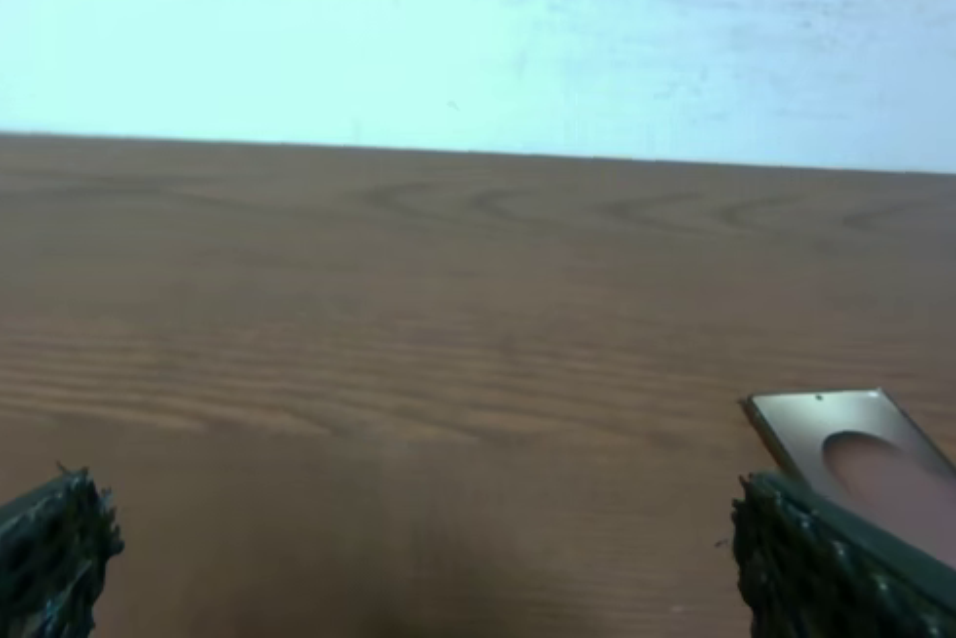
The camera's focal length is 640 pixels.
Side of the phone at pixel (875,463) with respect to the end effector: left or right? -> right
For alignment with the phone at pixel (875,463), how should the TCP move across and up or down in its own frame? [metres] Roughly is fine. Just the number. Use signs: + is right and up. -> [0.22, -0.13]
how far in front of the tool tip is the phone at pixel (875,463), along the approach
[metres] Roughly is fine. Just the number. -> 0.16
